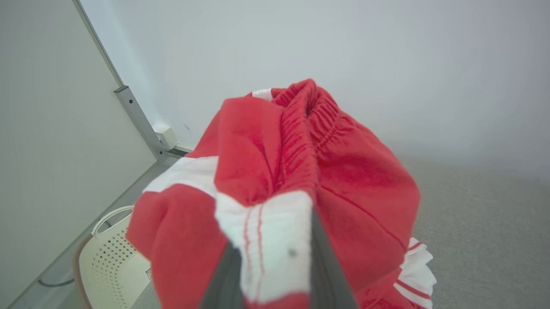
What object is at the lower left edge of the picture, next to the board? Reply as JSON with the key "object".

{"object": "pale perforated basket"}

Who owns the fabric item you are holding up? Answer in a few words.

Can't tell from the photo.

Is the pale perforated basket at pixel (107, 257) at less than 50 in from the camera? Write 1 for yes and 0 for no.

1

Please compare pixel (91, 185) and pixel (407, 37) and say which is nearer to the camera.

pixel (407, 37)

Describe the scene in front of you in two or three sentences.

A bunched-up red and white piece of fabric, which looks like clothing, is held up close to the camera and fills the middle of the view. Behind it are a plain pale wall and a grey surface on the right. On the left there is a white panel with a metal edge, and a cream-coloured basket with small holes sits below it.

